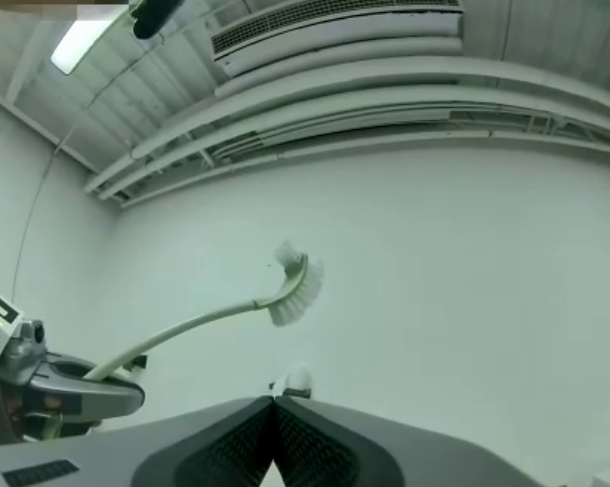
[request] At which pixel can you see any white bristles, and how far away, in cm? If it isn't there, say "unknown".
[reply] x=296, y=283, 26 cm
